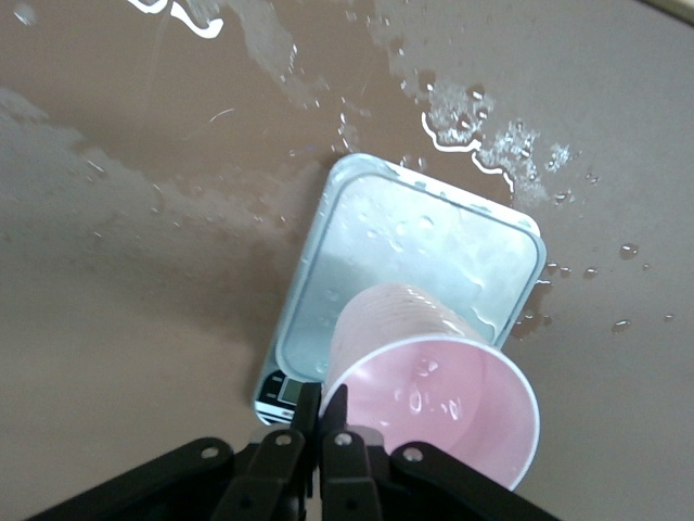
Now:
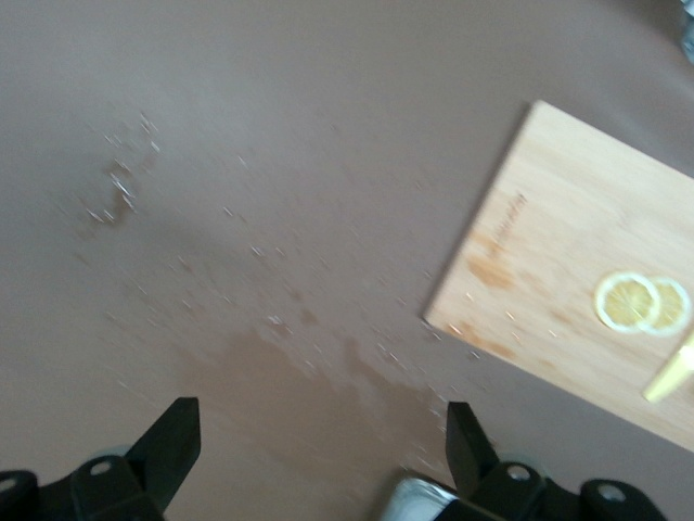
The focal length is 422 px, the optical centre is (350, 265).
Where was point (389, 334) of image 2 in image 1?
out of view
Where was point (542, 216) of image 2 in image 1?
out of view
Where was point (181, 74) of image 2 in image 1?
out of view
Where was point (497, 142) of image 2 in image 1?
out of view
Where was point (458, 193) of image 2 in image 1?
out of view
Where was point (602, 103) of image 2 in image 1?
out of view
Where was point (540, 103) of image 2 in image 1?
out of view
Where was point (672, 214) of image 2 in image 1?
out of view
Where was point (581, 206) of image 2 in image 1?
out of view
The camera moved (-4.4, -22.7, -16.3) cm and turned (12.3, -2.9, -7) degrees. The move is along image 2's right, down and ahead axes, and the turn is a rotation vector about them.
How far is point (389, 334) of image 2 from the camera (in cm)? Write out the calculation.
In image 1: out of view, so can't triangulate
Depth: about 43.3 cm
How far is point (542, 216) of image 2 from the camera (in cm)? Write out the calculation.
In image 1: out of view, so can't triangulate
Depth: about 40.9 cm
